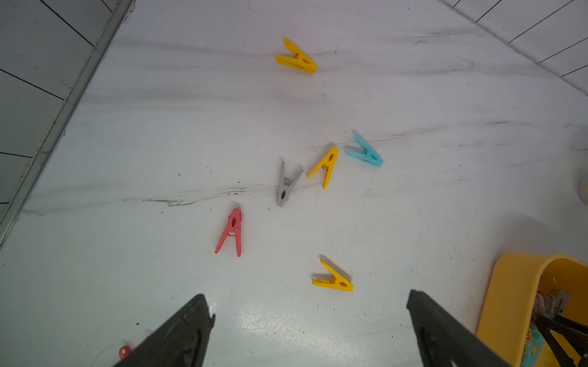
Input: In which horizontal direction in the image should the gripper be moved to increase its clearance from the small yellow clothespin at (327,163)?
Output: left
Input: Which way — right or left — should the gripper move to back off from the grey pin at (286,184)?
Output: right
